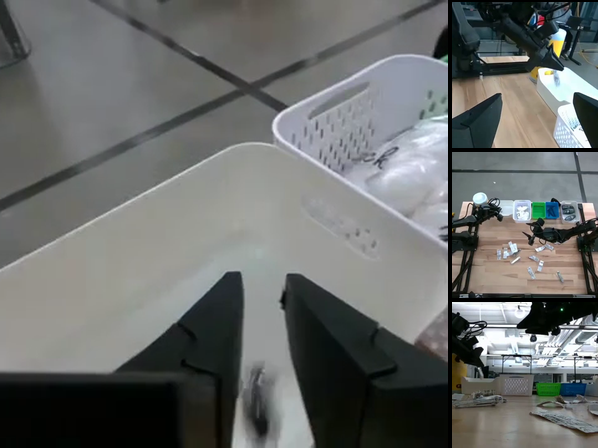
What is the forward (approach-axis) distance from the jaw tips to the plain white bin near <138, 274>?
118 mm.

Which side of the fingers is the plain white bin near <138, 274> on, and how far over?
63 mm to the left.

